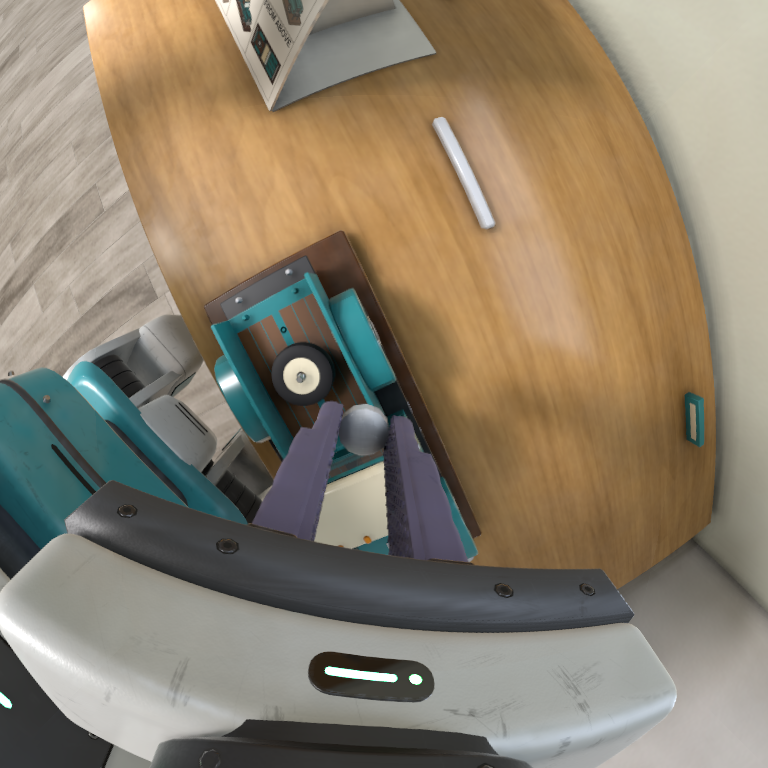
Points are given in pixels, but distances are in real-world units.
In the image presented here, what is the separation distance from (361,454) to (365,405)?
1.08 inches

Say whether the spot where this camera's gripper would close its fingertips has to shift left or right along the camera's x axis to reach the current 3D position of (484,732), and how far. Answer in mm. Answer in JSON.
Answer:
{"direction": "right", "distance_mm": 26}

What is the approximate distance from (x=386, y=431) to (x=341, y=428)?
24 mm

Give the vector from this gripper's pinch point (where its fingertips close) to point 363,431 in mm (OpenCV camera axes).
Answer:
(0, 0, -12)

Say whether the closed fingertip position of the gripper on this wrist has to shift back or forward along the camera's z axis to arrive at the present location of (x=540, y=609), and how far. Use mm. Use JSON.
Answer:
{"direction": "back", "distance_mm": 143}

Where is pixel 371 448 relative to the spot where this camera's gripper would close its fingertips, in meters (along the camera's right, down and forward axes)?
(0.005, 0.010, -0.008)

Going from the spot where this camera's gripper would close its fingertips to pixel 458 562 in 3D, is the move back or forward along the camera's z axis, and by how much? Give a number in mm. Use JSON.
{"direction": "back", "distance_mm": 117}

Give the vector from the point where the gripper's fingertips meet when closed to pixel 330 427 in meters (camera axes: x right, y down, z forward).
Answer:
(-0.013, -0.006, -0.041)

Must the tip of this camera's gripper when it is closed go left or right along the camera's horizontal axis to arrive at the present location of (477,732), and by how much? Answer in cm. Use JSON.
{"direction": "right", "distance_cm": 2.5}

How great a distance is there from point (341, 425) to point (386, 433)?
0.025m

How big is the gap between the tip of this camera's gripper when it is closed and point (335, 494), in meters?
0.068

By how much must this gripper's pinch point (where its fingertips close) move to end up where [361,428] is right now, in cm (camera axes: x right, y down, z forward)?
(-0.1, -0.2, -1.2)

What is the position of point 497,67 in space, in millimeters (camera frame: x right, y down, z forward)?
(127, -354, 291)

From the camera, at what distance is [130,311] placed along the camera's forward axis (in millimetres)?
1141

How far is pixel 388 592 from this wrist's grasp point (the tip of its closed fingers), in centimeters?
14.5

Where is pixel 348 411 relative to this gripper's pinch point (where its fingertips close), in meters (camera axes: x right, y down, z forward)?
(-0.008, -0.010, -0.005)

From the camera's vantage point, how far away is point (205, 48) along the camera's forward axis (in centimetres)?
26.7

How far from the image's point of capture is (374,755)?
25 mm

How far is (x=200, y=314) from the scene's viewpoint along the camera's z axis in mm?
353

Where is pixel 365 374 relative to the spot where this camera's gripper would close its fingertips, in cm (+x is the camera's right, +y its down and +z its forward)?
(-0.3, -3.3, 7.8)
